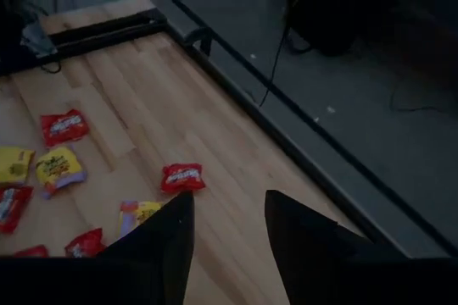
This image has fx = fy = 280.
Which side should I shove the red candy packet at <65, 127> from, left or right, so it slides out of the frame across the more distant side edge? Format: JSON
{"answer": "left"}
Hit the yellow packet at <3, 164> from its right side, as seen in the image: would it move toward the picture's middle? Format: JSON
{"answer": "no"}
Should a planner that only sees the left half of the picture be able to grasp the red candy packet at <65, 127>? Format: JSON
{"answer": "yes"}
